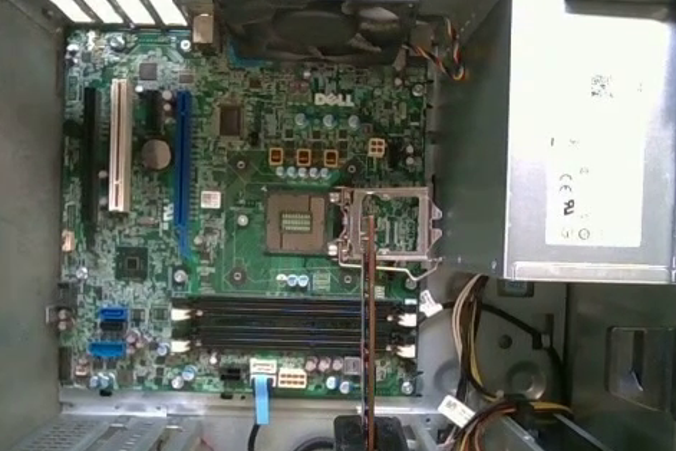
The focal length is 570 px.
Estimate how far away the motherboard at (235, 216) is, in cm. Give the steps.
True size ≈ 24.5 cm
Edges: (63, 207), (430, 227)
Size in pixels = sqrt((430 - 63)^2 + (227 - 207)^2) = 368 px
Depth = focal length * true size / size in pixels = 570 * 24.5 / 368 = 37.9 cm
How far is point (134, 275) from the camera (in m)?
0.384
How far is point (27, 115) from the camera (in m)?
0.341
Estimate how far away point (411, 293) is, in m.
0.390
